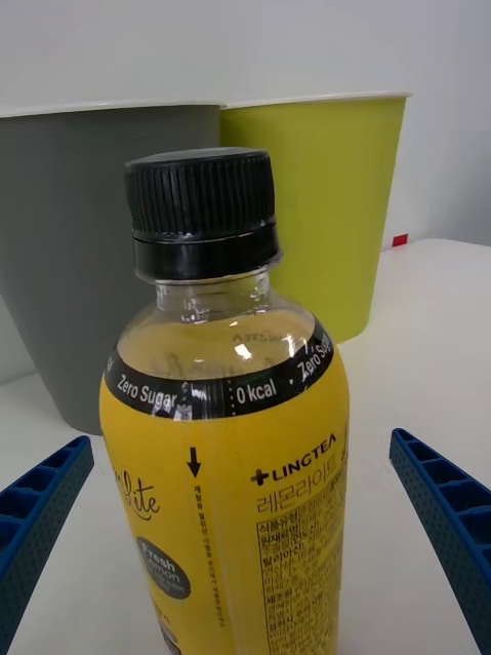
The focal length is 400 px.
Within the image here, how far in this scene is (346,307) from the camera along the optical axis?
0.406 meters

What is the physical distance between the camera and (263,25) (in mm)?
443

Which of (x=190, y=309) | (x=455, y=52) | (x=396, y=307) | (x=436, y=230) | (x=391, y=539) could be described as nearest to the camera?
(x=190, y=309)

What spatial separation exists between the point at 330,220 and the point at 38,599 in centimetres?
33.1

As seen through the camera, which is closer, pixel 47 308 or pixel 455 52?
pixel 47 308

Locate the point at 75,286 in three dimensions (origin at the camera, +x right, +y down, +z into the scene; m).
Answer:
(-0.107, -0.025, 0.252)

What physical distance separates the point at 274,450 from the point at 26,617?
0.207 m

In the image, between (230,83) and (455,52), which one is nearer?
(230,83)

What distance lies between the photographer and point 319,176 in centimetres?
33.1

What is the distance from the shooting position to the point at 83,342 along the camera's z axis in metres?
0.274

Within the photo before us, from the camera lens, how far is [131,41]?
377mm

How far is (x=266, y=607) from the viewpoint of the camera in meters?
0.098

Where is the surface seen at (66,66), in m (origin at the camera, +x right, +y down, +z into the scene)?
(-0.159, -0.231, 0.354)

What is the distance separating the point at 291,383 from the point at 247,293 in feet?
0.066

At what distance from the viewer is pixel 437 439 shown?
0.285 meters

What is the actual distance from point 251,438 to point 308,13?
1.825 feet

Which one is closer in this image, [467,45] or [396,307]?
[396,307]

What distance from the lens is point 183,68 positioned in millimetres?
409

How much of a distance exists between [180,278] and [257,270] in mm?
15

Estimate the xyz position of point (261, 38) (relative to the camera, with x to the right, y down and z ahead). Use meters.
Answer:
(0.018, -0.322, 0.447)

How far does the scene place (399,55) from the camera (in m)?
0.562

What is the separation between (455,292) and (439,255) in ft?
0.547

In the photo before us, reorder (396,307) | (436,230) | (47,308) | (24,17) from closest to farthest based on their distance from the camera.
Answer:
1. (47,308)
2. (24,17)
3. (396,307)
4. (436,230)
